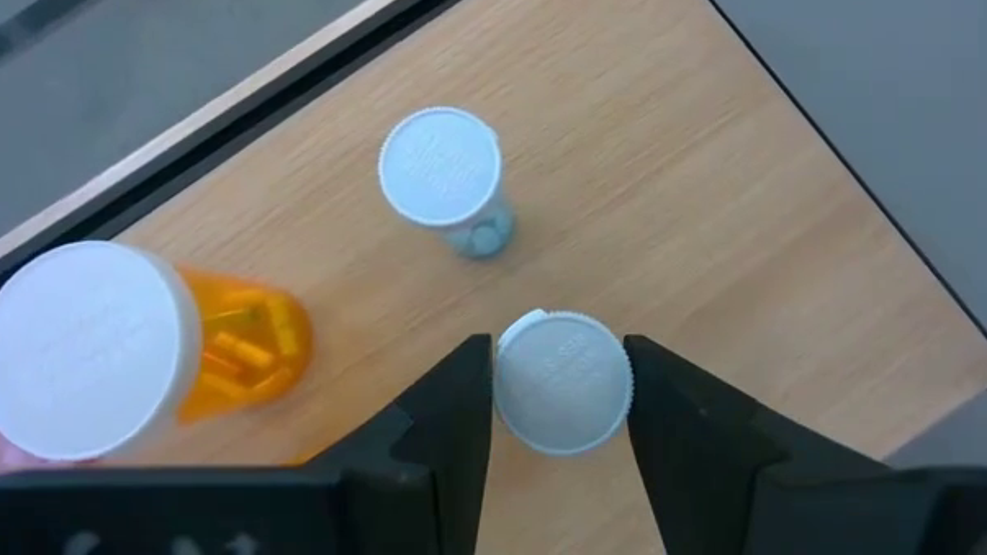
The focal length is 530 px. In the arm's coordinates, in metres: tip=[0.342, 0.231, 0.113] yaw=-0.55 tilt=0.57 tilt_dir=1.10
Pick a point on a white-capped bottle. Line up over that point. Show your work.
White-capped bottle: pixel (558, 383)
Going straight down, the gripper lands at: (559, 357)
Offset right in the picture ≈ 0.000 m
Offset up in the picture ≈ -0.005 m
Picture right, in the arm's axes = (cos(yaw), sin(yaw)) = (cos(-0.55), sin(-0.55)) = (0.853, -0.523)
Picture up, in the arm's axes = (-sin(yaw), cos(yaw)) = (0.523, 0.853)
Move = offset right × picture right + offset up × picture up = 0.000 × (0.853, -0.523) + (-0.005) × (0.523, 0.853) = (-0.003, -0.004) m
Target = tip + move = (0.342, 0.231) + (-0.003, -0.004) = (0.339, 0.227) m
Length of the move = √((-0.003)² + (-0.004)²) = 0.005 m
Lined up already (within 0.02 m)? 0.005 < 0.02, so yes
